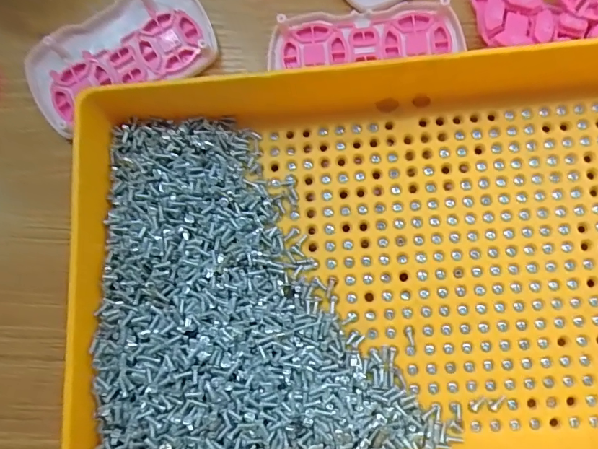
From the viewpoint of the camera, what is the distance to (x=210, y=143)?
0.598ft

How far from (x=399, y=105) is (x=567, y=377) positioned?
124 mm

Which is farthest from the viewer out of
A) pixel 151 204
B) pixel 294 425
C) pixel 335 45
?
pixel 335 45

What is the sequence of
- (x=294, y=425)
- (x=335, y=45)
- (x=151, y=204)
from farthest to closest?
(x=335, y=45) > (x=151, y=204) > (x=294, y=425)

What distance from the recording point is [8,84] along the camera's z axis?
0.746 ft

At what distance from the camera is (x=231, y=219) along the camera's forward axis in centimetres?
17.3

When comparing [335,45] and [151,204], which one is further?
[335,45]

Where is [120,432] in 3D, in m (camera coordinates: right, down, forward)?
(-0.063, 0.073, 0.156)

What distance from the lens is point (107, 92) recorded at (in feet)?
0.56

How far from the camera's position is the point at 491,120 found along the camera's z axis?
175 millimetres

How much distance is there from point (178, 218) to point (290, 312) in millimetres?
57

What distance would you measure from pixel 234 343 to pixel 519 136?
0.14 m

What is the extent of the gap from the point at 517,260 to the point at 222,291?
11.5 centimetres

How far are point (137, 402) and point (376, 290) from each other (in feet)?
0.31

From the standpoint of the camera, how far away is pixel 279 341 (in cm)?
16.0

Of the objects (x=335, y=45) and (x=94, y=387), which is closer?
(x=94, y=387)

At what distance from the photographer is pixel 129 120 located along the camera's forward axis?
18.5cm

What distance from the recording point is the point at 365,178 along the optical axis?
6.94 inches

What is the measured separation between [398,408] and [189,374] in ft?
0.25

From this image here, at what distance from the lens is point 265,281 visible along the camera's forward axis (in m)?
0.17

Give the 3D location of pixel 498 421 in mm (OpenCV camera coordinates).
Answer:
(74, 73, 154)

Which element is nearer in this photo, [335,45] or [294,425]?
[294,425]

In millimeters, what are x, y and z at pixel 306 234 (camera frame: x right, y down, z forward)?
(3, 4, 175)
